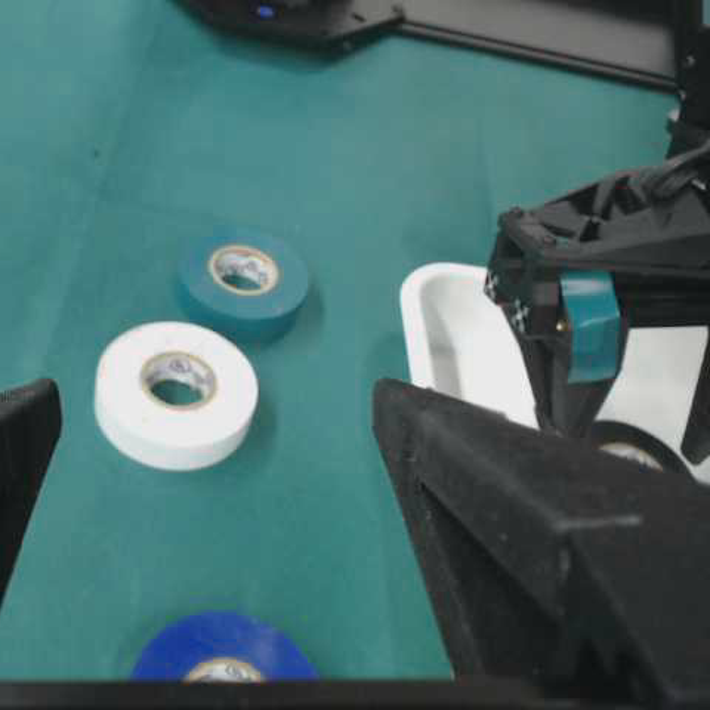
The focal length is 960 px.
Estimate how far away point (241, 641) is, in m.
0.365
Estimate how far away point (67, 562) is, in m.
0.392
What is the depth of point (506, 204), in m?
0.603
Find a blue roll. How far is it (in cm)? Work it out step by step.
Position in the image: (224, 651)
Edge pixels: (145, 646), (296, 646)
Span in the image = 296 − 145 = 151 px
Actual span ≈ 5.8 cm
Depth = focal length × actual span ÷ span in the image = 960 × 5.8 ÷ 151 = 36.9 cm
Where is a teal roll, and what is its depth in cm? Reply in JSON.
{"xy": [243, 280], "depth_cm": 50.8}
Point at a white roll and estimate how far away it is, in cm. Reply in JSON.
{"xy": [176, 394], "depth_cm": 45.4}
